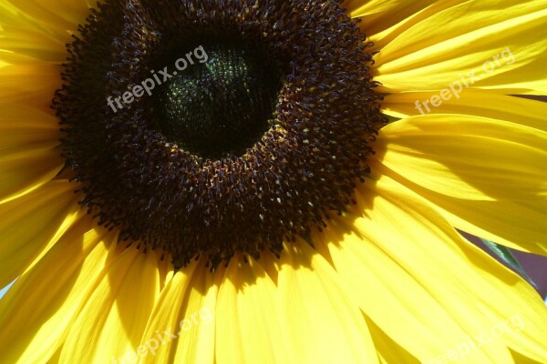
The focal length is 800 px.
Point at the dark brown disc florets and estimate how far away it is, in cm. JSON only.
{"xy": [219, 106], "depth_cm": 22.9}
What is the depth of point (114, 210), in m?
0.230
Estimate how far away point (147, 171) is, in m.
0.229
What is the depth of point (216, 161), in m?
0.233
